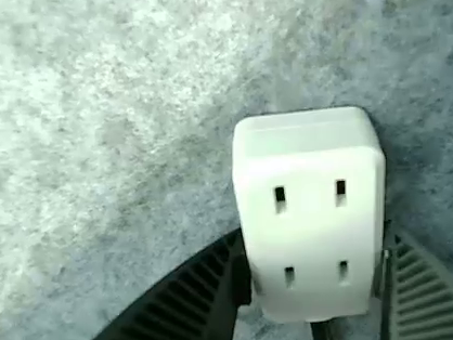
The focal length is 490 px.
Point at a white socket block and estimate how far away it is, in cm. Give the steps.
Location: (309, 168)
Edges: (241, 223), (383, 208)
Span in the image = sqrt((383 - 241)**2 + (223 - 208)**2) = 143 px
Physical span ~ 2.9 cm
Depth = focal length * physical span / span in the image = 490 * 2.9 / 143 = 9.9 cm
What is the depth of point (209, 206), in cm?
11.5
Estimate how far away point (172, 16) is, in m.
0.093
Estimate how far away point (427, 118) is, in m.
0.106
